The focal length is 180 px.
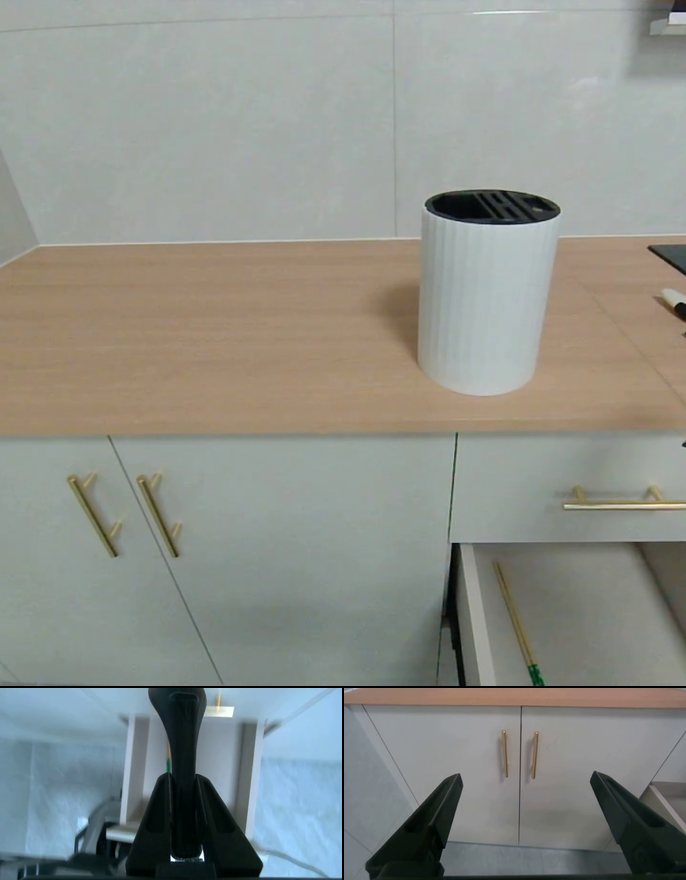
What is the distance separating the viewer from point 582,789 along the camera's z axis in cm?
54.6

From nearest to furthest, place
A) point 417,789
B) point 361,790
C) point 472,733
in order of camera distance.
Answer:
1. point 472,733
2. point 361,790
3. point 417,789

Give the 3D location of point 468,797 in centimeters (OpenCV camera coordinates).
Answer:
(-15.5, 4.2, 60.1)

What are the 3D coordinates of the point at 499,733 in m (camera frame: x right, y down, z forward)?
(-0.035, -0.129, 0.432)

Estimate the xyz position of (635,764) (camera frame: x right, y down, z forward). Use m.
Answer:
(0.336, -0.058, 0.472)

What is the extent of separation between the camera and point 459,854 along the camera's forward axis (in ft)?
2.929

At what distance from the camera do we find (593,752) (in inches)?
17.87

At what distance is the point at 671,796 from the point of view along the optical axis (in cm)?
55.3

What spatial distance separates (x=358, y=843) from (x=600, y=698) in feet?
2.385

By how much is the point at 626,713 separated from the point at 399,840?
46.5 cm

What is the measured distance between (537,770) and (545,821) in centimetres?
25.3

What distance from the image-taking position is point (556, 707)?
1.253ft

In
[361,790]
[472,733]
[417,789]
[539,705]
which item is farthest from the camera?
[417,789]

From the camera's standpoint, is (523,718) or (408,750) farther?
(408,750)

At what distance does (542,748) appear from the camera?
45.5 cm

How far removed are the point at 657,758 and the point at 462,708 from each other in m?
0.515

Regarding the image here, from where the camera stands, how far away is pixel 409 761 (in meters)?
0.515

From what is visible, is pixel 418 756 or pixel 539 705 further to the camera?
pixel 418 756

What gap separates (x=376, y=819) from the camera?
1.799 feet

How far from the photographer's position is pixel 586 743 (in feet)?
1.437

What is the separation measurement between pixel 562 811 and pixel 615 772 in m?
0.215

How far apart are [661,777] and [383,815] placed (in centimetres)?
87.2

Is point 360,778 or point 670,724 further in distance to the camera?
point 360,778
